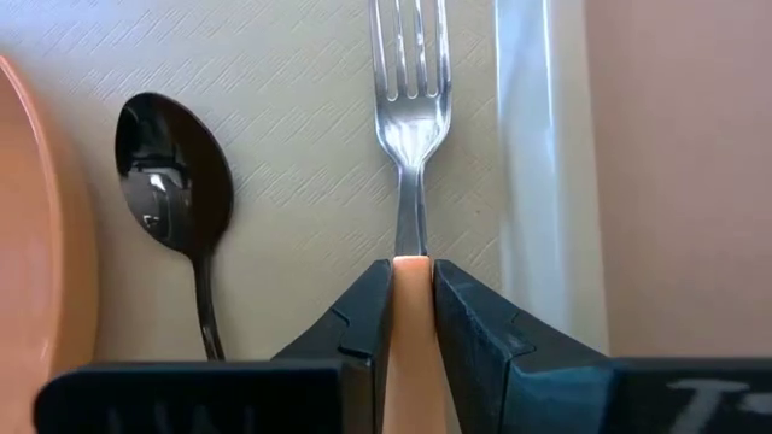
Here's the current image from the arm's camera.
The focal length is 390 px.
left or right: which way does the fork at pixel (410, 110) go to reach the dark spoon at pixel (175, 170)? Left.
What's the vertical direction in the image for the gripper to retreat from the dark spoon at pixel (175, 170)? Down.
